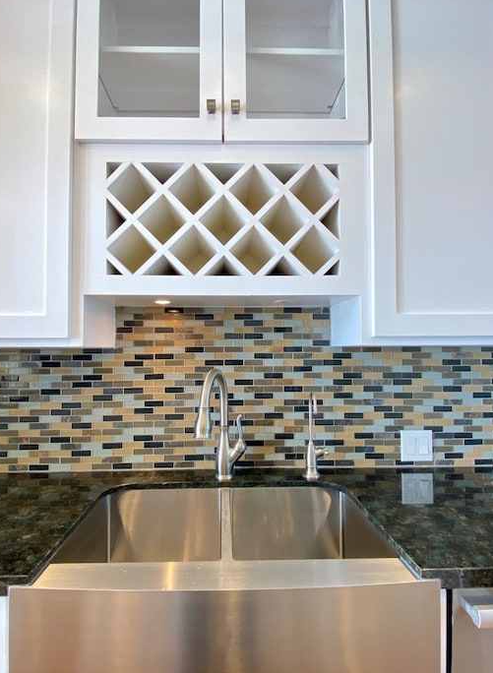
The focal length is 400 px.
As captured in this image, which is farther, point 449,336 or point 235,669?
point 449,336

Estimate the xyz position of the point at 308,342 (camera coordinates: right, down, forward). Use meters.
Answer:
(0.20, 0.02, 1.37)

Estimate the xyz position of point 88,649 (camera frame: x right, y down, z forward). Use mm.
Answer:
(-265, 522, 650)

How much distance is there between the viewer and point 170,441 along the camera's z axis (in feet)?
4.33

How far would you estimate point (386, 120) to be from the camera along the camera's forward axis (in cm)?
107

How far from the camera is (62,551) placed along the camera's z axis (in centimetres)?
83

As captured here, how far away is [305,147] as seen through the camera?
3.51 ft

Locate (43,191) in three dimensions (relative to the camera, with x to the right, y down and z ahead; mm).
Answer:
(-519, -370, 999)

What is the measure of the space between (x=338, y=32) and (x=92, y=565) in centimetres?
142

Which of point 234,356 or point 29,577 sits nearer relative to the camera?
point 29,577

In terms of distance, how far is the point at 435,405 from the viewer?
1.40 m

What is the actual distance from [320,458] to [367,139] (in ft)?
3.15

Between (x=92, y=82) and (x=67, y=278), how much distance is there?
505 millimetres

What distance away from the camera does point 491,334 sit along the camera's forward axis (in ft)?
3.62

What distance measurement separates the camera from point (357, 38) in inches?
42.2

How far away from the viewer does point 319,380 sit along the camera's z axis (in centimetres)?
137

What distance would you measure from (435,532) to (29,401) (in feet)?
3.95

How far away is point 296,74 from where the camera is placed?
44.9 inches

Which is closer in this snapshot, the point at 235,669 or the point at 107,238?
the point at 235,669

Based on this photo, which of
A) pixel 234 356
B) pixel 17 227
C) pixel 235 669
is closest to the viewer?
pixel 235 669

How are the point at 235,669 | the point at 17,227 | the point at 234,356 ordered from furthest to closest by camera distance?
the point at 234,356 → the point at 17,227 → the point at 235,669

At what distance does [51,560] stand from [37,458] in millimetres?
598

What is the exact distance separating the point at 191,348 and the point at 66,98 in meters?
0.78
